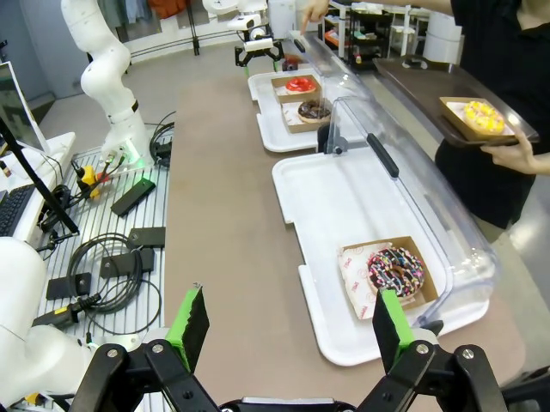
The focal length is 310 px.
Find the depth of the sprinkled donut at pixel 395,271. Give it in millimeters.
469
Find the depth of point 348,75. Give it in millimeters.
652
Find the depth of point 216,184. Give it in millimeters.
695
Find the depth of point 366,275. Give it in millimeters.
495
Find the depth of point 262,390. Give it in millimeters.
402
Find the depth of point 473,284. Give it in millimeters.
327
